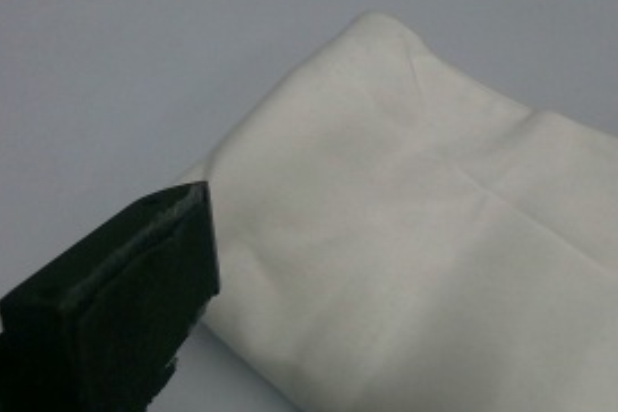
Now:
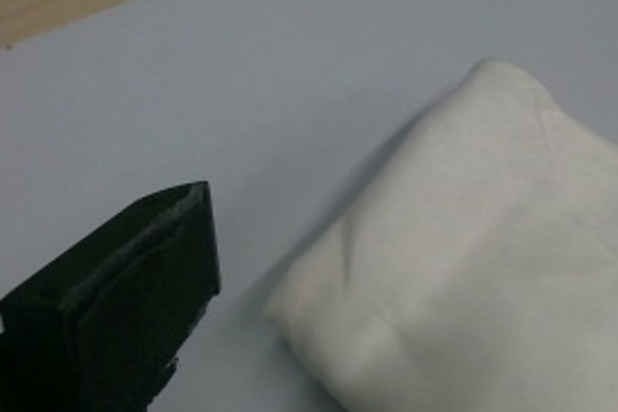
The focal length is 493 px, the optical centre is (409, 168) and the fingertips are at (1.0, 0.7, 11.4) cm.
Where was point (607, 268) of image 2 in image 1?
[470, 194]
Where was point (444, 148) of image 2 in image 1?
[314, 90]
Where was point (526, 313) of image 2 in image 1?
[388, 236]
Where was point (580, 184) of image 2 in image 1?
[449, 122]
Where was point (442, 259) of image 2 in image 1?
[307, 188]
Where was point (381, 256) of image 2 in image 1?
[241, 184]
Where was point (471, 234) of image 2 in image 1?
[338, 166]
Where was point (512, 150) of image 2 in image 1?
[382, 91]
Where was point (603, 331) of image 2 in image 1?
[462, 250]
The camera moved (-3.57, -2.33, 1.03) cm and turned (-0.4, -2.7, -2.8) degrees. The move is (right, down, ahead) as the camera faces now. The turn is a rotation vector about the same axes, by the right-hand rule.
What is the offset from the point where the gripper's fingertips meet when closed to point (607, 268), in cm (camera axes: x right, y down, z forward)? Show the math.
Match in image 1: (470, 194)
Lens distortion: small
Corrected for the turn = (470, 194) rotated by (0.4, 2.7, 2.8) degrees = (492, 194)
Shift in x = 492 - 607 = -115 px
Pixels from centre = 492 - 409 = 83 px
Depth = (focal length * move right - pixels from centre * move ahead) / shift = (493 * (-3.57) - 83 * 1.03) / (-115) = (-1760.01 - 85.49) / (-115) = -1845.5 / (-115) = 16.0 cm
Right of the camera = (x - centre x) * depth / focal length = (607 - 409) * 16.0 / 493 = 6.4 cm
Down from the camera = (y - centre y) * depth / focal length = (268 - 168) * 16.0 / 493 = 3.2 cm
From the fingertips = (right, down, depth) - fingertips = (6.4, 3.2, 16.0) - (1.0, 0.7, 11.4) = (5.4, 2.5, 4.6) cm
Between the fingers? no
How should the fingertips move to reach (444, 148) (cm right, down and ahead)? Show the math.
Match in image 1: (314, 90)
Lens distortion: small
Corrected for the turn = (314, 90) rotated by (0.4, 2.7, 2.8) degrees = (342, 83)
Shift in x = 342 - 444 = -102 px
Pixels from centre = 342 - 409 = -67 px
Depth = (focal length * move right - pixels from centre * move ahead) / shift = (493 * (-3.57) - (-67) * 1.03) / (-102) = (-1760.01 - (-69.01)) / (-102) = -1691 / (-102) = 16.6 cm
Right of the camera = (x - centre x) * depth / focal length = (444 - 409) * 16.6 / 493 = 1.2 cm
Down from the camera = (y - centre y) * depth / focal length = (148 - 168) * 16.6 / 493 = -0.7 cm
From the fingertips = (right, down, depth) - fingertips = (1.2, -0.7, 16.6) - (1.0, 0.7, 11.4) = (0.2, -1.4, 5.2) cm
Between the fingers? no
